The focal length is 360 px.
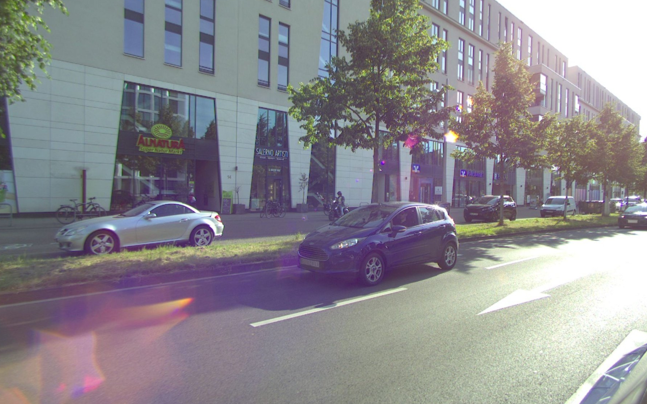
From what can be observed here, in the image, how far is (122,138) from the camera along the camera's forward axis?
1898 cm

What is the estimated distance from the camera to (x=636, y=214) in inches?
826

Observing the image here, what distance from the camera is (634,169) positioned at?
3112 cm

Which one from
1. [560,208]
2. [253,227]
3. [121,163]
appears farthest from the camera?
[560,208]

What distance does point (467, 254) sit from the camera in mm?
9780

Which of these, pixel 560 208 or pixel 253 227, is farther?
pixel 560 208

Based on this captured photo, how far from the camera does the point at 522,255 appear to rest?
9.71 m

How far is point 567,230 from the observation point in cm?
1820

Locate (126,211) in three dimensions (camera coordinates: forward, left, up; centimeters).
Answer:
(991, 541, -26)

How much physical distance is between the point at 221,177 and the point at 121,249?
14.5 metres

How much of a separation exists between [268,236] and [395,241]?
686 centimetres

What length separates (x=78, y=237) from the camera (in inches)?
325

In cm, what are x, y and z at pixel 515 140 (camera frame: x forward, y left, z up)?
(1817, -981, 303)

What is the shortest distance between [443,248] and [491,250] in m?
3.71

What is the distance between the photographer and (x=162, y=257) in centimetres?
716

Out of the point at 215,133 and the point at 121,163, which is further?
the point at 215,133

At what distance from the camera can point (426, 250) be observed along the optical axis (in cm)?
723

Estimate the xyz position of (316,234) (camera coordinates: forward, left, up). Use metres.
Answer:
(6.98, 0.12, -0.61)

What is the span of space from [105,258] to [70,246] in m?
1.59

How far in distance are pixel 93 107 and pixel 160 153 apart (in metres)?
3.75

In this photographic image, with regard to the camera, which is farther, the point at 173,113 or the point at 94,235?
the point at 173,113

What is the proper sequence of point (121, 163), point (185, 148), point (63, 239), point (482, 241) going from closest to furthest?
point (63, 239) < point (482, 241) < point (121, 163) < point (185, 148)

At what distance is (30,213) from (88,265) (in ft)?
43.6
